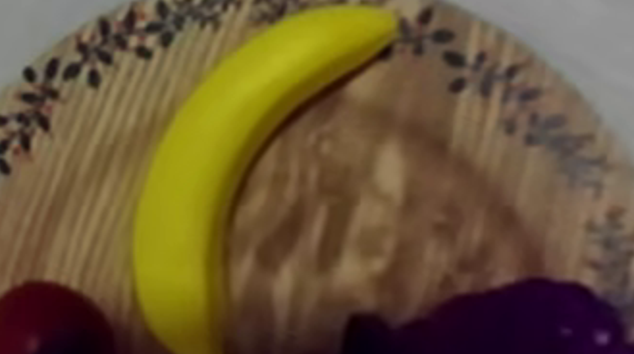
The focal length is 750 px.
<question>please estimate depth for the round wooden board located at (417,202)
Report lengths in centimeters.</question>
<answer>About 30 centimeters.</answer>
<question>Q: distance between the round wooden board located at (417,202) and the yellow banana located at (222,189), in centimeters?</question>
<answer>About 8 centimeters.</answer>
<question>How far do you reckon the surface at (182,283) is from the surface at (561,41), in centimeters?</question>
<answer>About 19 centimeters.</answer>
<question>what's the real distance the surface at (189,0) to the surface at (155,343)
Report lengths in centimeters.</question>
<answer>About 15 centimeters.</answer>
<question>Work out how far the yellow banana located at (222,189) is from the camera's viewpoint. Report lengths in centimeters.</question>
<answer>About 28 centimeters.</answer>
